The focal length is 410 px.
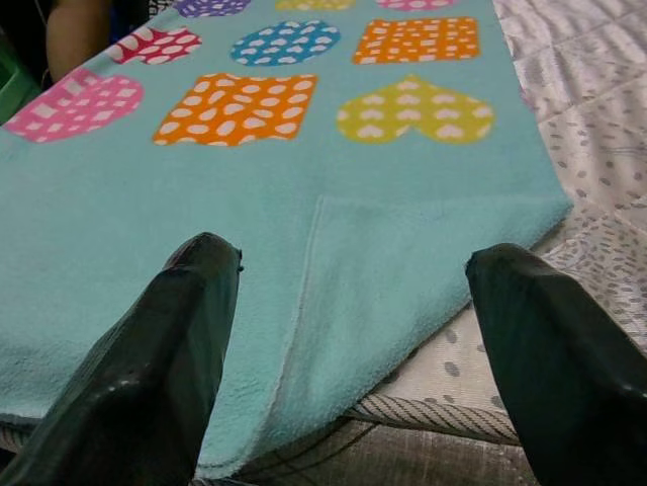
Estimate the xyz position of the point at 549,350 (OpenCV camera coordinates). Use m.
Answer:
(0.037, 0.019, 0.067)

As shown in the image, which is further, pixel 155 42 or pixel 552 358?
pixel 155 42

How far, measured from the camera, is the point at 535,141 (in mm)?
309

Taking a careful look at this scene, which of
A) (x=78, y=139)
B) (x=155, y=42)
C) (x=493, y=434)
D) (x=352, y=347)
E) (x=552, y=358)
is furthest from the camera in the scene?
(x=155, y=42)

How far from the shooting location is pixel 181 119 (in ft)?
1.26

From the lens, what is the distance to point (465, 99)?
1.195 ft

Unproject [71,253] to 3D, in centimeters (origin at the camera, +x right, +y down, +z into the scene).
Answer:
(-16.4, 1.0, 26.4)

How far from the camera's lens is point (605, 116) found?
0.33 meters

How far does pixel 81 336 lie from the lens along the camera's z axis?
216 mm

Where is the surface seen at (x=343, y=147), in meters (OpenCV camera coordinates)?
(0.015, -0.071, 0.323)

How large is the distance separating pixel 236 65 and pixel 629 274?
1.411 ft

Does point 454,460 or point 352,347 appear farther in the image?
point 352,347

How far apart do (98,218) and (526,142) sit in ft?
1.04

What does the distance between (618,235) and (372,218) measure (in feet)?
0.48

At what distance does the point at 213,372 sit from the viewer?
0.271 ft

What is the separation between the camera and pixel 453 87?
15.08 inches

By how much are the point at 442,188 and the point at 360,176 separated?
57 millimetres

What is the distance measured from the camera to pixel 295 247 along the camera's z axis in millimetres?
245

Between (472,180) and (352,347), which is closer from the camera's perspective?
(352,347)

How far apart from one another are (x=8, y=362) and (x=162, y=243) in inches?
3.92

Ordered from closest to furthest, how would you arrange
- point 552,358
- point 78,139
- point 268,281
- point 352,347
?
point 552,358 < point 352,347 < point 268,281 < point 78,139

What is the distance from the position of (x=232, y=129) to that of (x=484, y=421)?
297 millimetres

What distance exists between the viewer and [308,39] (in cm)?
51.2
